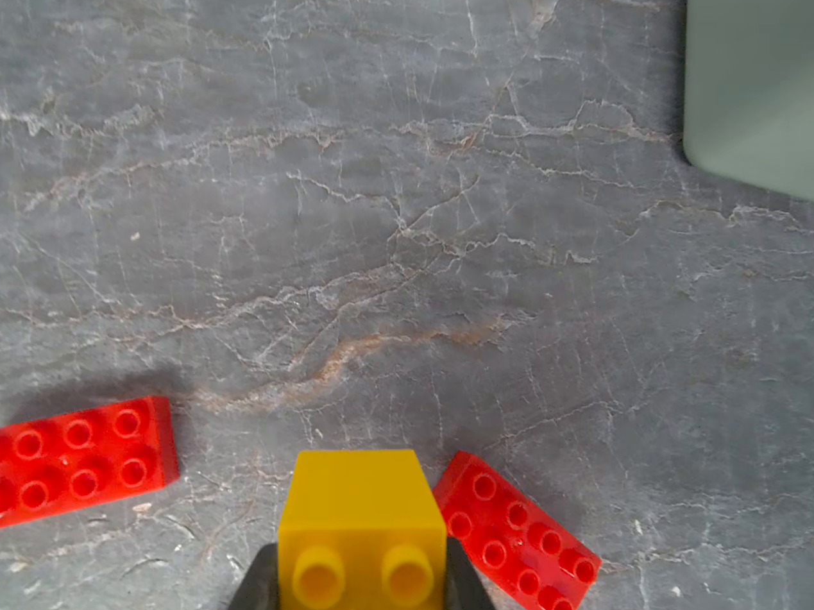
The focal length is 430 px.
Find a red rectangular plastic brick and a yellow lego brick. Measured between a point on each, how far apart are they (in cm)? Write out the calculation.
Red rectangular plastic brick: at (59, 465), depth ≈ 15.1 cm
Yellow lego brick: at (363, 529), depth ≈ 7.9 cm
Difference across the image ≈ 10.7 cm
Depth difference = 15.1 - 7.9 = 7.2 cm
Distance = √(difference across the image² + depth difference²) = √(10.7² + 7.2²) = 12.9 cm
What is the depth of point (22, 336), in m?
0.173
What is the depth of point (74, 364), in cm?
17.4
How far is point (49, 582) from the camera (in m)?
0.162
